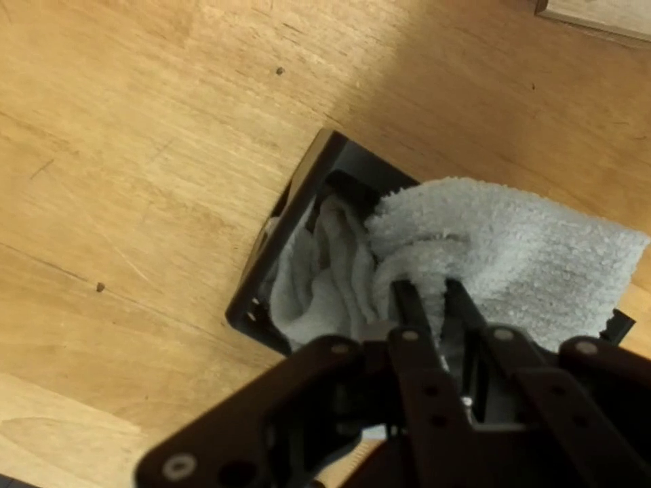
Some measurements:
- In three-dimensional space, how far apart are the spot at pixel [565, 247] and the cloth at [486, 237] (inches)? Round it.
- 1 inch or so.
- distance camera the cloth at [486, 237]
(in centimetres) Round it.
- The cloth at [486, 237] sits about 17 centimetres away.
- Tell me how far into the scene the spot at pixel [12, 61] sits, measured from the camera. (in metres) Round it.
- It's roughly 0.28 metres from the lens.
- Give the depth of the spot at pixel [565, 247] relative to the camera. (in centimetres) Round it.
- 17 centimetres, roughly.
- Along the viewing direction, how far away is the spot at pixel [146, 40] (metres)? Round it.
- Approximately 0.28 metres.
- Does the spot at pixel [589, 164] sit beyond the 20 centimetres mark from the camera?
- yes
